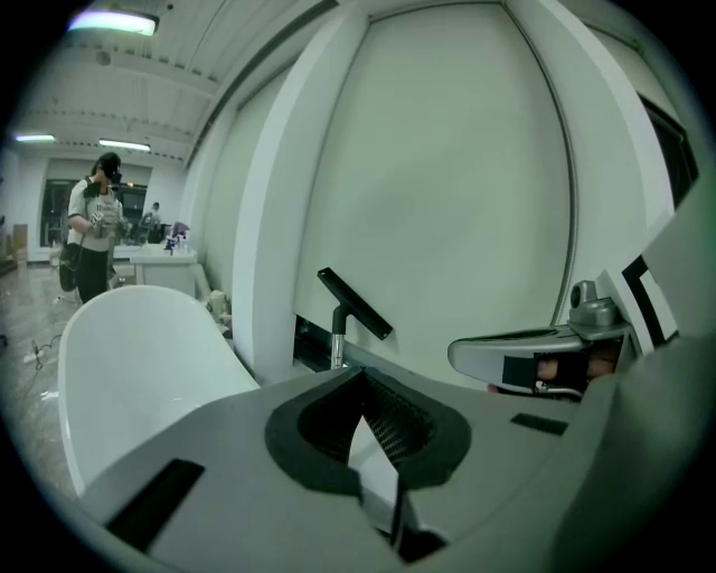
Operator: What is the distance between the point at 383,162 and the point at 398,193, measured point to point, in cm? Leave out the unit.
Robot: 11.9
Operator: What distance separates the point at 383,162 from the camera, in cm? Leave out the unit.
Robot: 43.2
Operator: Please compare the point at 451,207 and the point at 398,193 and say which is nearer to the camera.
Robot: point at 451,207
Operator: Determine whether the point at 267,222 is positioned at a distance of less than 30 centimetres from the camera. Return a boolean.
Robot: false
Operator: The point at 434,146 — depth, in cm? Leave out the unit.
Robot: 35.4
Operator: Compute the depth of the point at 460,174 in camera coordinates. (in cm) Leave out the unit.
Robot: 33.1
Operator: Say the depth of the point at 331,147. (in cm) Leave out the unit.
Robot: 53.0
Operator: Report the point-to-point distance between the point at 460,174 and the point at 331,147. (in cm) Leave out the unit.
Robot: 47.2
